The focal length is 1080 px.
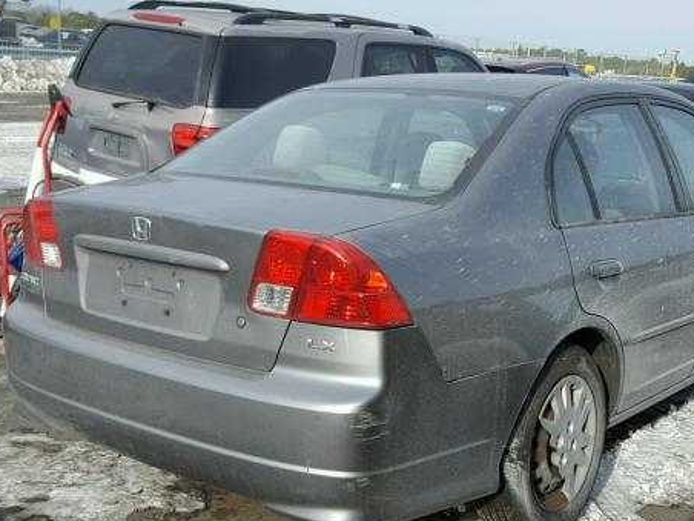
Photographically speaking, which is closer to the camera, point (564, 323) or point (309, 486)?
point (309, 486)

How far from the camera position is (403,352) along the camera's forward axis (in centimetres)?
305

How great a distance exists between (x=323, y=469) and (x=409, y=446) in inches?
10.4

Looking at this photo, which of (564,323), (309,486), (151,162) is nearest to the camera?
(309,486)

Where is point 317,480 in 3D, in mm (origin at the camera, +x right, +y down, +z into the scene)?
(-83, 612, 3024)

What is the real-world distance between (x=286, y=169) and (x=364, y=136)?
0.35 meters

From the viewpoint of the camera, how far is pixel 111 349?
11.4ft

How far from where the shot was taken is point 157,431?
10.8ft

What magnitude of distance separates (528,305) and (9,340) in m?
1.80

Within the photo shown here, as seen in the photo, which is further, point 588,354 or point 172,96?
point 172,96

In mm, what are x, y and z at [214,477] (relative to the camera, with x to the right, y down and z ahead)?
(-391, 638, 3212)

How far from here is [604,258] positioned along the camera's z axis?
12.8 feet

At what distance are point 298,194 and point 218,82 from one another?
3179 mm

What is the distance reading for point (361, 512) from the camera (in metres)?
3.05

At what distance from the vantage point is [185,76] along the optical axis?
6.71 metres

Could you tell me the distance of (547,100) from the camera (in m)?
4.03

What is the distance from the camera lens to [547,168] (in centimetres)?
381

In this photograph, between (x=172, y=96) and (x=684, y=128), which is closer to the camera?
(x=684, y=128)

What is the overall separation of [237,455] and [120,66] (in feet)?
14.8

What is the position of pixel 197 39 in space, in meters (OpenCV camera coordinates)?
(-0.93, -1.37, 6.78)

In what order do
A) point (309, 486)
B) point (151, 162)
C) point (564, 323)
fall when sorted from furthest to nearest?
1. point (151, 162)
2. point (564, 323)
3. point (309, 486)

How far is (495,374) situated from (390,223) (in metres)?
0.57

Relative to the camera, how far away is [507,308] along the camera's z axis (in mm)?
3383
